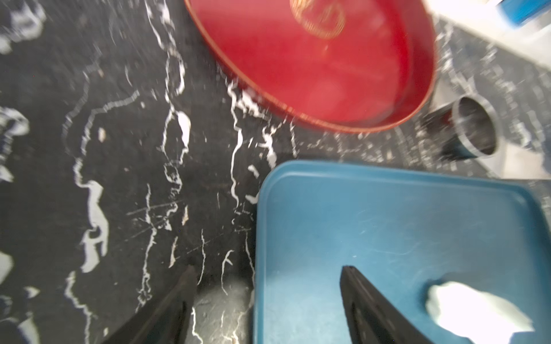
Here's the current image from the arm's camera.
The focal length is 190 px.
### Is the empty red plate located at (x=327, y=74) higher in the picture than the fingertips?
yes

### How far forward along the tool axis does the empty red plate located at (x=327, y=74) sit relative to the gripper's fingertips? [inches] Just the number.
6.5

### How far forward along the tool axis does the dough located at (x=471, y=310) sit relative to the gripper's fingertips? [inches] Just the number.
1.4

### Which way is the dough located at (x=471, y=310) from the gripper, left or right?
right

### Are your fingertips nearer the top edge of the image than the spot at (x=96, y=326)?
yes

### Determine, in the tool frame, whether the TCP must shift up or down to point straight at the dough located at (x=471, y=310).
down

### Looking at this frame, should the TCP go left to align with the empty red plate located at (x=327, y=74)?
no

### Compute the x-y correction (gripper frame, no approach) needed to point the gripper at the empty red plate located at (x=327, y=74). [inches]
2.5 to the right, 3.1 up

